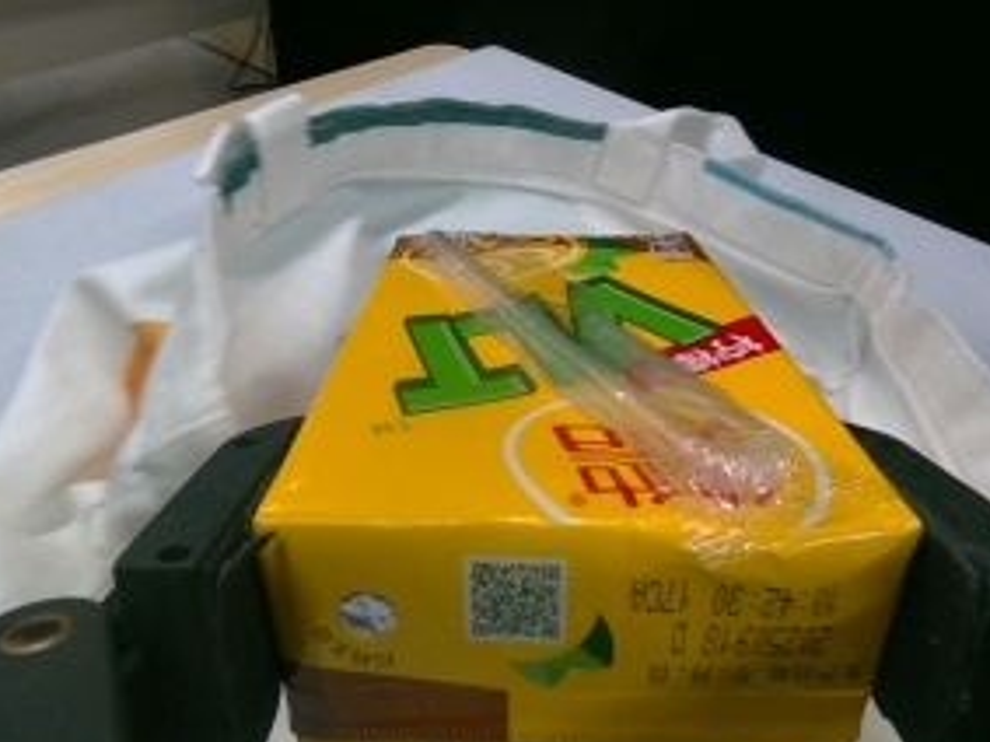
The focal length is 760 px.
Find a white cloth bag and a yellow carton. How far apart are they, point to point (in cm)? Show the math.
White cloth bag: at (190, 334), depth ≈ 17.2 cm
Yellow carton: at (529, 652), depth ≈ 7.6 cm
Difference across the image ≈ 8.3 cm
Depth difference = 17.2 - 7.6 = 9.6 cm
Distance = sqrt(difference across the image^2 + depth difference^2) = sqrt(8.3^2 + 9.6^2) = 12.7 cm
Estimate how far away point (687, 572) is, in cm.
7.1
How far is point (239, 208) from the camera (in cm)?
22.2
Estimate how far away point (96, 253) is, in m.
0.34
